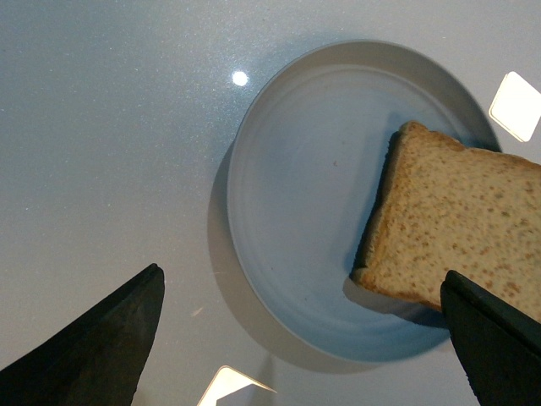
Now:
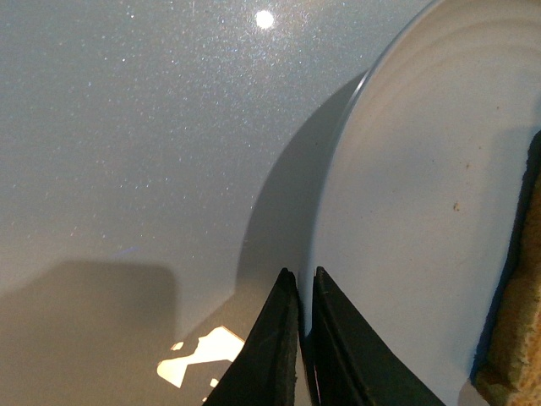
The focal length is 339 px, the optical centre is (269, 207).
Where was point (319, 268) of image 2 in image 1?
on the gripper
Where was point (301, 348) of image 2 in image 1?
on the gripper
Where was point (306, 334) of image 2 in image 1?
on the gripper
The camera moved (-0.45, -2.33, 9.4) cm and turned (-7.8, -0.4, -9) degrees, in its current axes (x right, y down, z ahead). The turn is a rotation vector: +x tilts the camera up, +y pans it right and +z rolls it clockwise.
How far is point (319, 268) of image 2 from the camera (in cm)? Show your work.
In image 1: it moves with the camera, so can't triangulate
Depth by eye ≈ 9.3 cm
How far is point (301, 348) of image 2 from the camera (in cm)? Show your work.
In image 1: it moves with the camera, so can't triangulate
Depth by eye ≈ 8.8 cm
